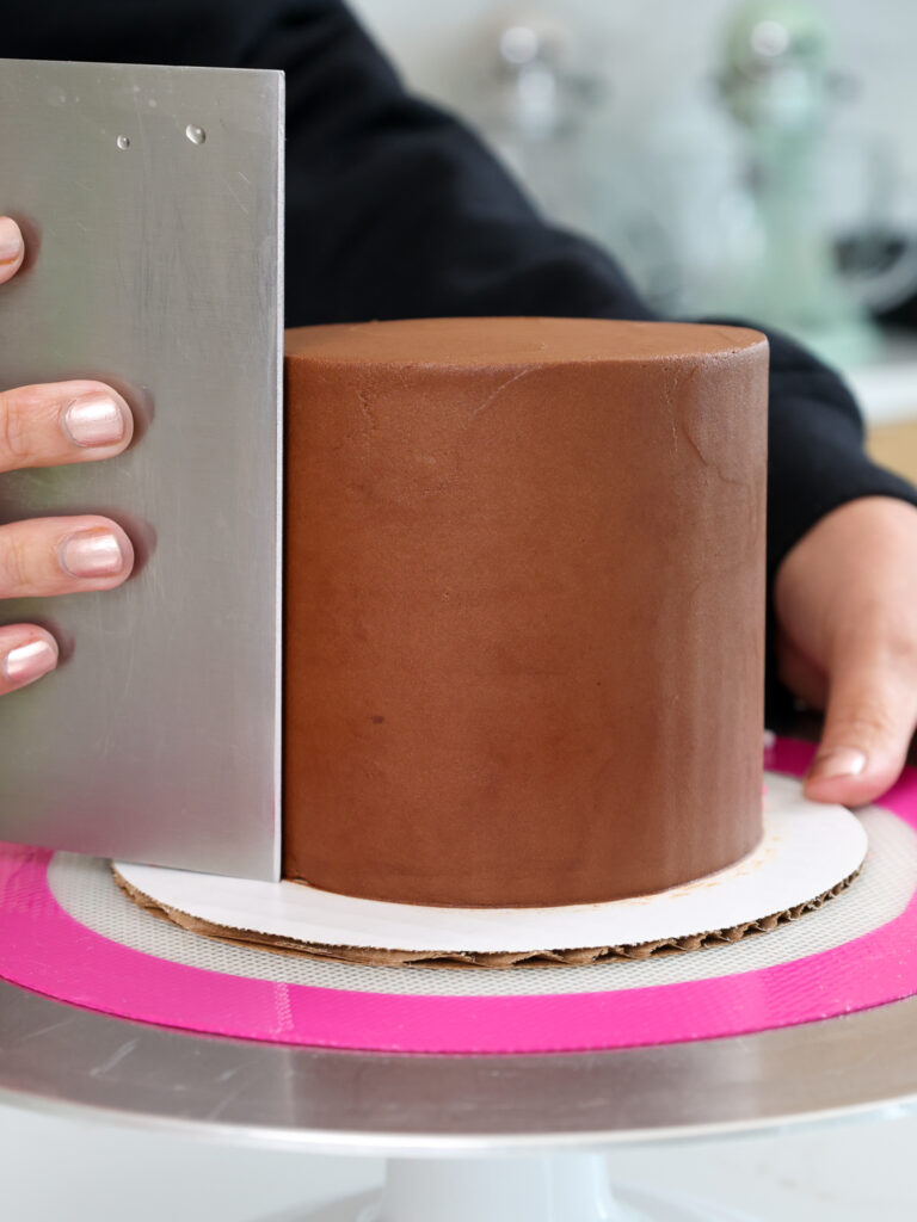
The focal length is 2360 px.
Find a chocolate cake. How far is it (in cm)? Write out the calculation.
Pixel: (523, 606)
Opposite edges: (499, 905), (543, 318)
Size in the image = sqrt((543 - 499)^2 + (905 - 318)^2) = 589 px
Physical size: about 15.9 cm
Distance from the camera = focal length * physical size / size in the image = 2360 * 15.9 / 589 = 63.7 cm
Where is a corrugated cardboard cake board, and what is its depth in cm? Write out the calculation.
Pixel: (529, 934)
Opposite edges: (133, 899), (854, 874)
Size in the image = sqrt((854 - 133)^2 + (899 - 874)^2) = 721 px
Physical size: about 19.3 cm
Distance from the camera = focal length * physical size / size in the image = 2360 * 19.3 / 721 = 63.2 cm
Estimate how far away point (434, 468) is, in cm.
62.2
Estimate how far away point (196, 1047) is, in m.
0.565
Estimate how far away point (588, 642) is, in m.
0.631
